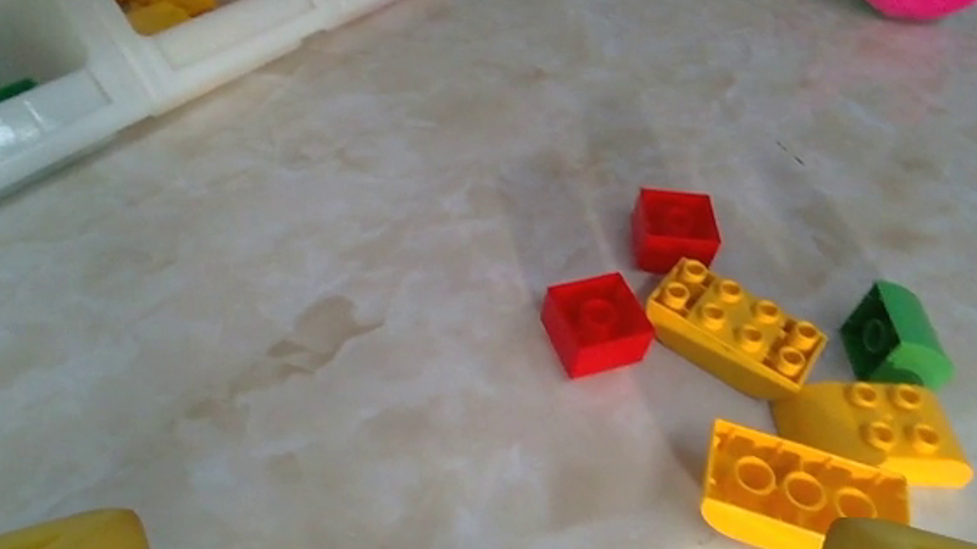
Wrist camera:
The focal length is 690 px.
Query: Determine the physical width of the red studded plastic brick at pixel [591, 318].
(A) 7.0 centimeters
(B) 3.7 centimeters
(C) 1.9 centimeters
Result: (B)
Query: Distance between the green brick at pixel [893, 346] and the red studded plastic brick at pixel [591, 318] please
(A) 11.3 centimeters
(B) 23.1 centimeters
(C) 47.3 centimeters
(D) 5.5 centimeters
Result: (A)
Query: what is distance of the red studded plastic brick at pixel [591, 318] to the camera
(A) 77.4 centimeters
(B) 44.8 centimeters
(C) 26.0 centimeters
Result: (C)
Query: Could you estimate how far the green brick at pixel [893, 346] is from the camera?
(A) 6.8 centimeters
(B) 13.2 centimeters
(C) 49.7 centimeters
(D) 25.6 centimeters
Result: (D)
